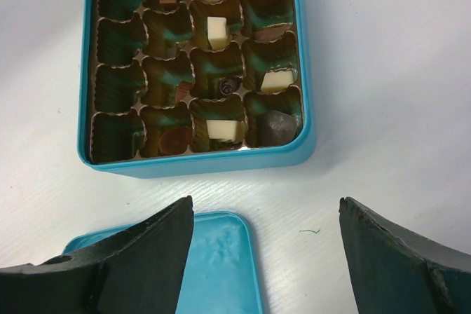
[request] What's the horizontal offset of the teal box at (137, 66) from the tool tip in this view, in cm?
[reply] 10.9 cm to the left
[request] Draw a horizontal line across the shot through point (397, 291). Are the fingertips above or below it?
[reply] above
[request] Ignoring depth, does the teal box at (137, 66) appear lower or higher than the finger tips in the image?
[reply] higher
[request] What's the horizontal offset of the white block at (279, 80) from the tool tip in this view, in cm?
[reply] 1.0 cm to the right
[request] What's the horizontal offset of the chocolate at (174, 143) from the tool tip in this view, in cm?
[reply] 7.7 cm to the left
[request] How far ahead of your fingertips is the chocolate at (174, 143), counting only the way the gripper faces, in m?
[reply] approx. 0.096 m
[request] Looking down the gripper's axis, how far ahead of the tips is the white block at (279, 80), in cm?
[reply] approx. 12.5 cm
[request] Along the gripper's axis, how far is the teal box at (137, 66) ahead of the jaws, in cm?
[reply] approx. 14.6 cm
